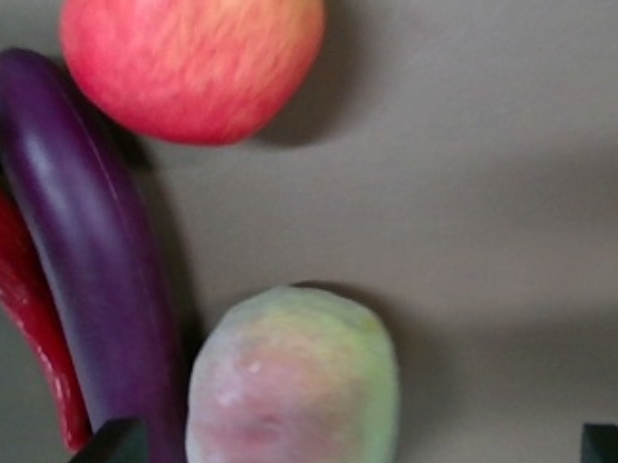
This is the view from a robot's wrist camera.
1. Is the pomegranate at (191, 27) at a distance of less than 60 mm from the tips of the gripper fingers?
nope
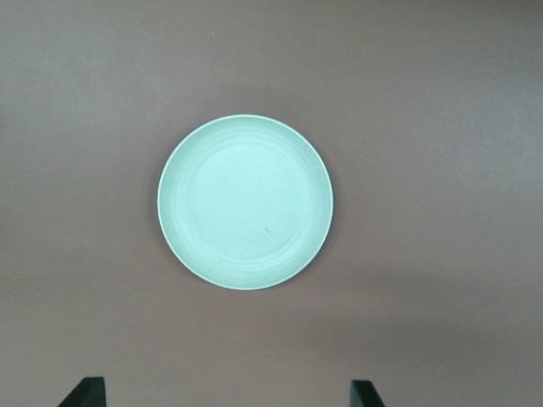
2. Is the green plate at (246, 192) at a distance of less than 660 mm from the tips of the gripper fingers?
yep
